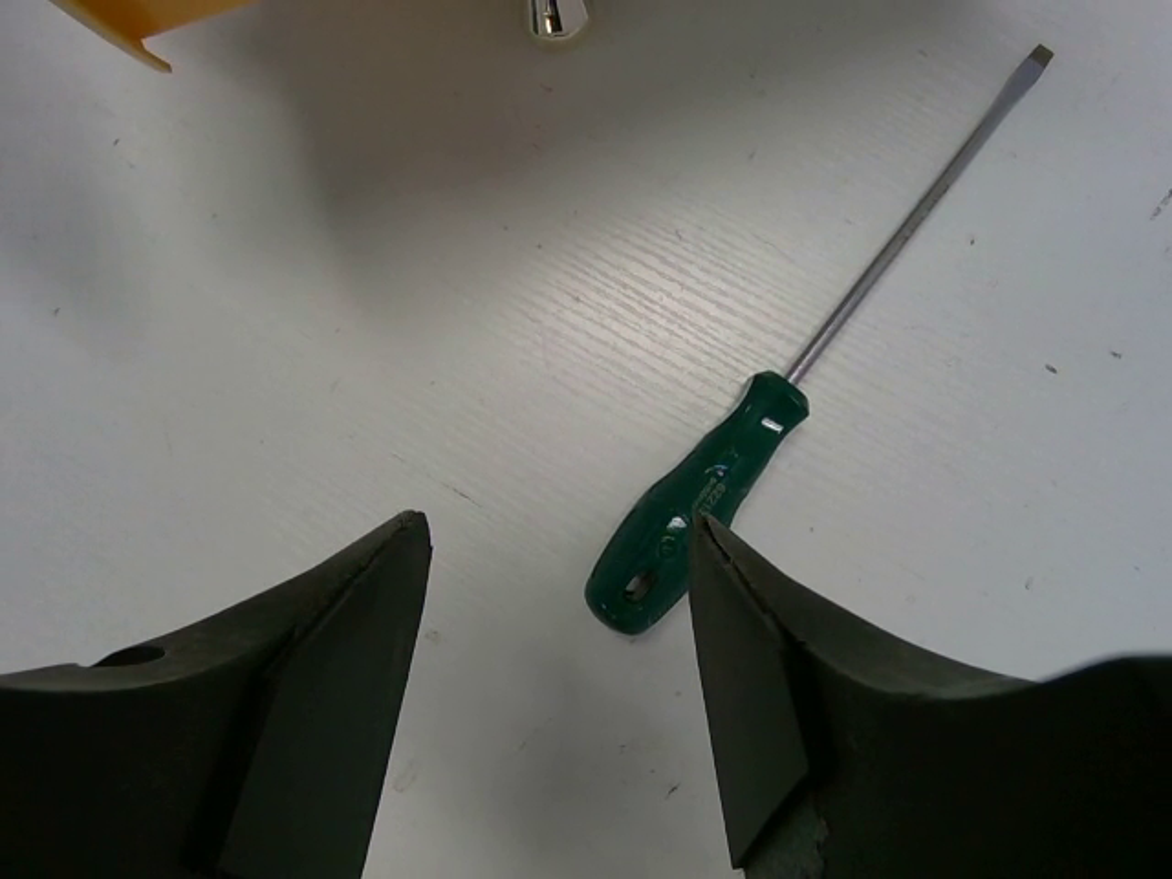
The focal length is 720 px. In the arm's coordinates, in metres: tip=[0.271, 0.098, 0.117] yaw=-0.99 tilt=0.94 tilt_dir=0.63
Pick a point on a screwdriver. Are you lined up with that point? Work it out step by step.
Screwdriver: pixel (636, 581)
Spot straight below the gripper: (588, 514)
Offset right in the picture ≈ 0.017 m
Offset up in the picture ≈ -0.020 m
Picture right, in the arm's axes = (cos(yaw), sin(yaw)) = (cos(-0.99), sin(-0.99)) = (0.549, -0.836)
Picture up, in the arm's axes = (-sin(yaw), cos(yaw)) = (0.836, 0.549)
Move = offset right · picture right + offset up · picture up = 0.017 · (0.549, -0.836) + (-0.020) · (0.836, 0.549) = (-0.007, -0.025) m
Goal = tip + move = (0.271, 0.098) + (-0.007, -0.025) = (0.264, 0.073) m
Distance to move = √((-0.007)² + (-0.025)²) = 0.026 m
Lined up (within 0.02 m)? 0.026 ≥ 0.02, so no
